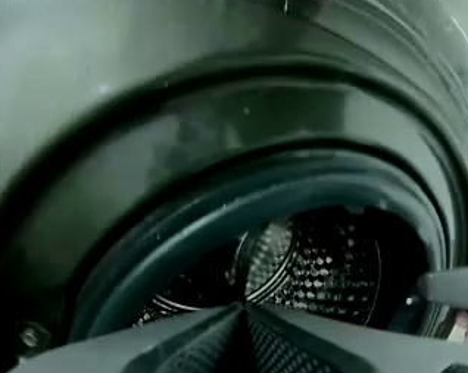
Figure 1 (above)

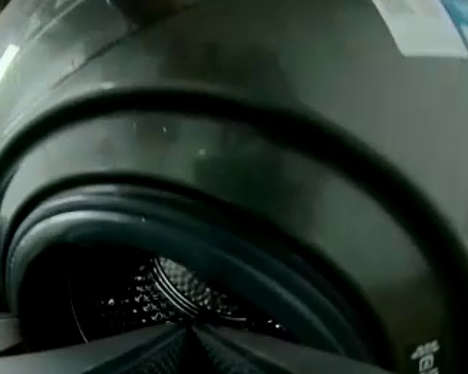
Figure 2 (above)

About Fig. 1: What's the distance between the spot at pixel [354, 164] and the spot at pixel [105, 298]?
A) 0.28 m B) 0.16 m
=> B) 0.16 m
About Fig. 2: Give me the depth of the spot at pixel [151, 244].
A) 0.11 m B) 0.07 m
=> A) 0.11 m
